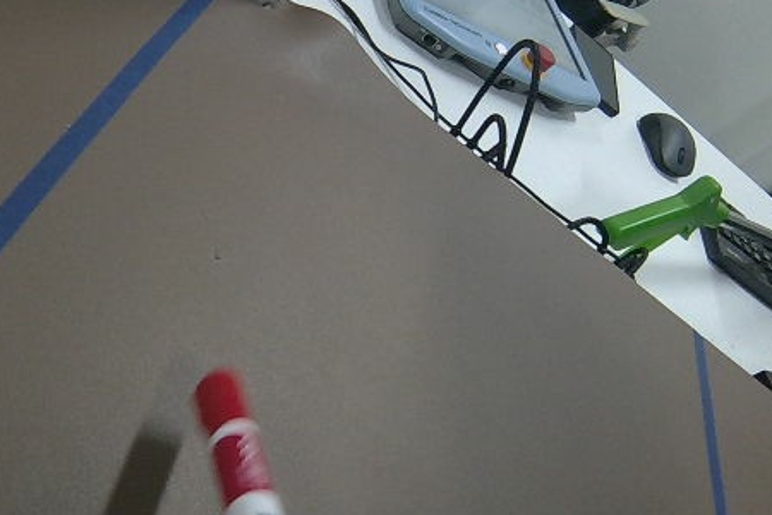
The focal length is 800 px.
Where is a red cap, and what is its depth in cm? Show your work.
Position in the image: (218, 395)
Edges: (198, 406), (243, 393)
Size in the image = sqrt((243 - 198)**2 + (406 - 393)**2) = 47 px
True size ~ 1.5 cm
Distance from the camera = focal length * true size / size in the image = 800 * 1.5 / 47 = 25.5 cm
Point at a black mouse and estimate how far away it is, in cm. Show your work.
Position in the image: (669, 141)
Edges: (657, 113), (683, 175)
Size in the image = sqrt((683 - 657)**2 + (175 - 113)**2) = 67 px
True size ~ 8.7 cm
Distance from the camera = focal length * true size / size in the image = 800 * 8.7 / 67 = 103.9 cm
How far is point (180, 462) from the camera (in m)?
0.272
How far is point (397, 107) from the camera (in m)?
0.488
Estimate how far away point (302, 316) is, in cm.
34.4
